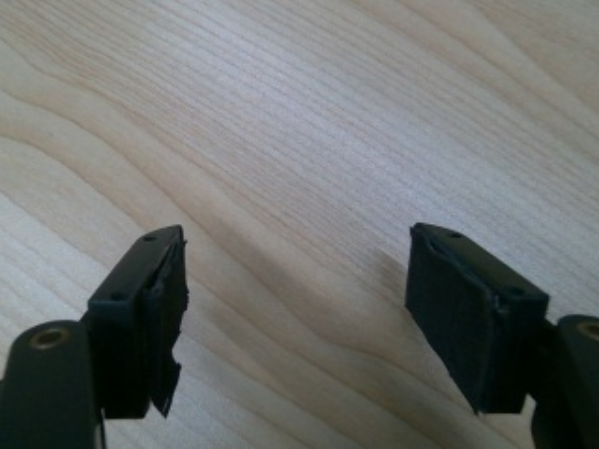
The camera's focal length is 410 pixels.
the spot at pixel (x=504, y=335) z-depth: 0.07 metres
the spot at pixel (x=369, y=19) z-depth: 0.14 metres
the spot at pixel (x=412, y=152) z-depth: 0.13 metres
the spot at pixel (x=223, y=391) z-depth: 0.11 metres
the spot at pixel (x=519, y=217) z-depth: 0.12 metres
